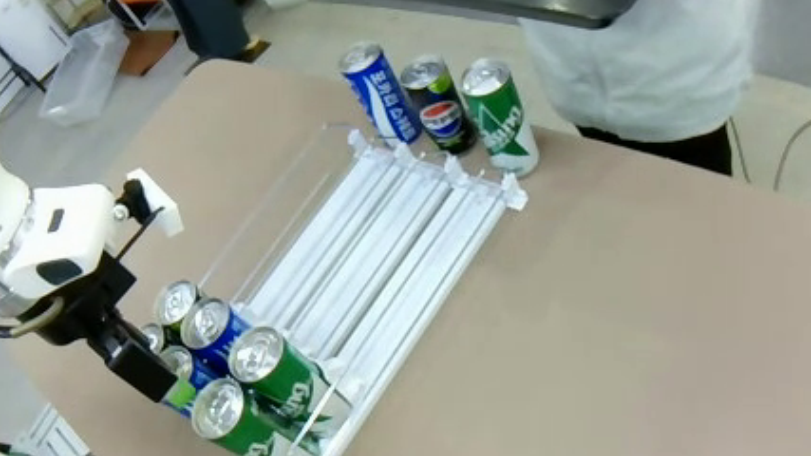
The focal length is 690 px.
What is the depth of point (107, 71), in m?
3.016
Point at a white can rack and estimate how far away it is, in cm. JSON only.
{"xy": [369, 228], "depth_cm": 76.5}
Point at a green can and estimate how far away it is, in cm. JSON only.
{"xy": [263, 360], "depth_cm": 54.3}
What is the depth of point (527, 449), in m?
0.577
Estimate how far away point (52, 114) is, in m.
2.918
